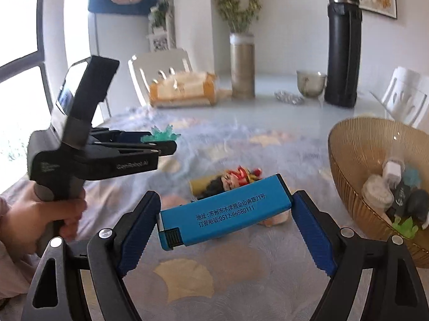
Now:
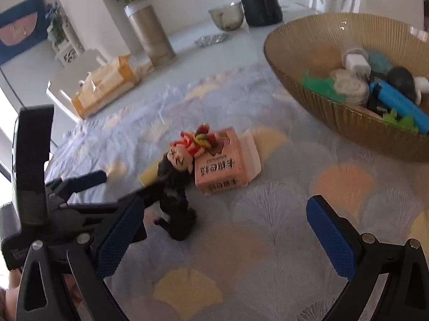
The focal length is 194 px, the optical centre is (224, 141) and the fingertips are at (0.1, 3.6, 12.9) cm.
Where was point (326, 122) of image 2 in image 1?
[347, 208]
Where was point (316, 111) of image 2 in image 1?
[344, 196]
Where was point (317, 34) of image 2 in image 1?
[374, 135]
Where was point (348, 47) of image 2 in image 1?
[393, 154]
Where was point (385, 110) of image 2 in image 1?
[398, 219]
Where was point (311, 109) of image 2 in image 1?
[341, 193]
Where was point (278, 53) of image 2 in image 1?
[338, 141]
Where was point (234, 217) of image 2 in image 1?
[250, 243]
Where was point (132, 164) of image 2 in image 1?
[186, 167]
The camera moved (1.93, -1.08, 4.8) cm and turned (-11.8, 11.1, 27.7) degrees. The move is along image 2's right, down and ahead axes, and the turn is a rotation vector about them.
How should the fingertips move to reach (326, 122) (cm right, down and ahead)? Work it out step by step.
Match in image 1: (347, 208)
Lens distortion: too large to triangulate
Estimated depth: about 12.0 cm
Right of the camera: about 7.1 cm
Down from the camera: about -1.3 cm
Offset = (right, down, depth) - fingertips = (7.1, -1.3, 12.0) - (0.1, 3.6, 12.9) = (7.0, -4.9, -0.9) cm
Would the fingertips close on that exact spot? no
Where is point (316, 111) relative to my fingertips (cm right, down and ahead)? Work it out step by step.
Match in image 1: (344, 196)
Lens distortion: too large to triangulate
Estimated depth: about 11.5 cm
Right of the camera: about 6.1 cm
Down from the camera: about -2.0 cm
Offset = (right, down, depth) - fingertips = (6.1, -2.0, 11.5) - (0.1, 3.6, 12.9) = (6.0, -5.6, -1.4) cm
Would the fingertips close on that exact spot? no
